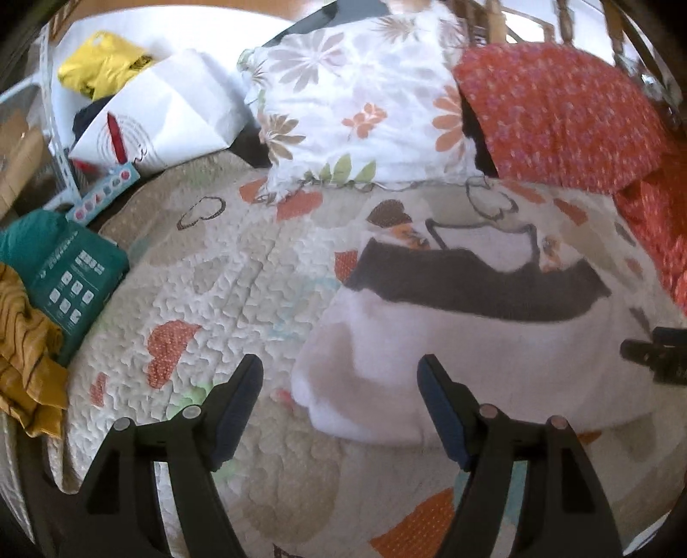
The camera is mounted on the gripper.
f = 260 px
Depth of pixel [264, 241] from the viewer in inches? Maybe 15 inches.
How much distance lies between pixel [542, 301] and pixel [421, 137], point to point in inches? approx 13 inches
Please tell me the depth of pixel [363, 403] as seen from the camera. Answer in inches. Looks like 8 inches.
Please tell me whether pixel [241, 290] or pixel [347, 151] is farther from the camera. It would be pixel [347, 151].
